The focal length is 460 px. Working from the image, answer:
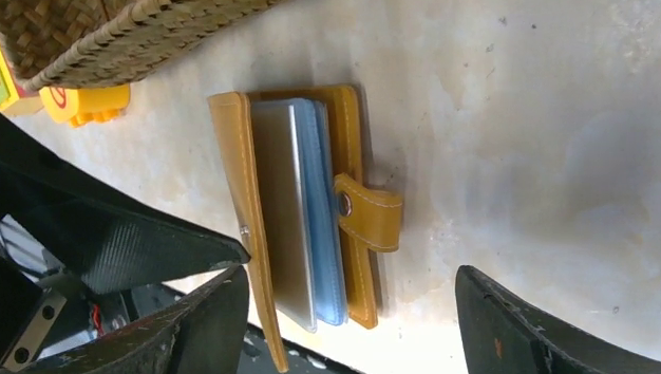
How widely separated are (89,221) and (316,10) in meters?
0.119

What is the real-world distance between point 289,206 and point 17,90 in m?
0.281

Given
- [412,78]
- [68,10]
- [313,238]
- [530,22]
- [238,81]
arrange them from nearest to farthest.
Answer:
1. [530,22]
2. [412,78]
3. [313,238]
4. [238,81]
5. [68,10]

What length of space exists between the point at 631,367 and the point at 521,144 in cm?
8.5

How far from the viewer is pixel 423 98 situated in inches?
6.24

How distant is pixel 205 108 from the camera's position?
0.250 meters

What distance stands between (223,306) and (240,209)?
6.0 centimetres

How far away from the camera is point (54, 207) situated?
0.177m

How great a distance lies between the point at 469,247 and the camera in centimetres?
16.2

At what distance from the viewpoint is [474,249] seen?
16.0cm

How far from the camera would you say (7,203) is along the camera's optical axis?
0.178 m

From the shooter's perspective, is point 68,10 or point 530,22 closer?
point 530,22

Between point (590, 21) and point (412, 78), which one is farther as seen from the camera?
point (412, 78)

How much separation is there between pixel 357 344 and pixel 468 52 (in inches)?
5.72

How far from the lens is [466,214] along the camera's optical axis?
0.522 feet

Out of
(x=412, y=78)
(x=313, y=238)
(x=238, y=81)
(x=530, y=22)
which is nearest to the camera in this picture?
(x=530, y=22)

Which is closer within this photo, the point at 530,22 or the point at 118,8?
the point at 530,22

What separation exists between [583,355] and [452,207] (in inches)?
3.59

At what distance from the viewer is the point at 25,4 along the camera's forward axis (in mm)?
254

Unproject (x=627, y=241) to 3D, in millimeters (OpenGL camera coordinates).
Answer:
(86, -16, -125)

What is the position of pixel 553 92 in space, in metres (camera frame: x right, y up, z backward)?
(0.065, 0.027, -0.128)

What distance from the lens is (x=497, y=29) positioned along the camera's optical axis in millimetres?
135

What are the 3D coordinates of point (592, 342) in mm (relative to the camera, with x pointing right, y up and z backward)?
(50, -30, -81)
